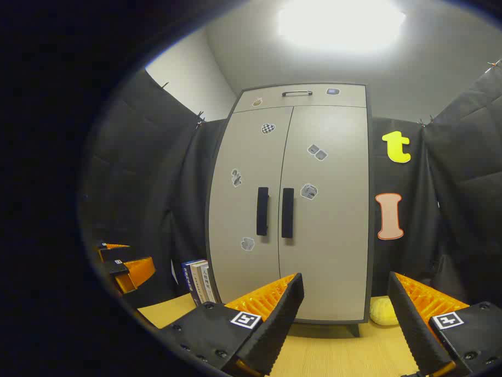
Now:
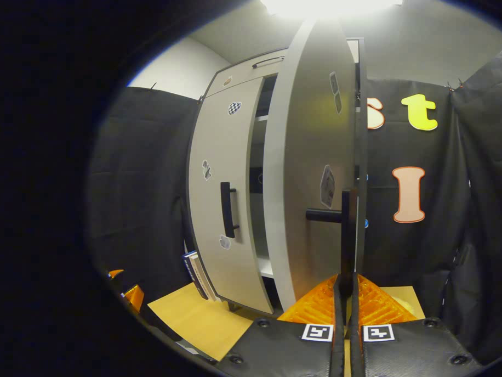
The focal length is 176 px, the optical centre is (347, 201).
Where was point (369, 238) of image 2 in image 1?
hidden
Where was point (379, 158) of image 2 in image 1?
hidden
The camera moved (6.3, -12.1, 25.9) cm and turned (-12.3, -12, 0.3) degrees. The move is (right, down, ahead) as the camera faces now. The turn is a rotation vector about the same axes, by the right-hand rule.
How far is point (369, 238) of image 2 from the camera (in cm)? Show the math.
Same point in image 1: hidden, so can't triangulate
Depth by eye ≈ 88.2 cm
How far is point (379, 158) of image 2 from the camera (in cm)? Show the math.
Same point in image 1: hidden, so can't triangulate
Depth by eye ≈ 84.5 cm
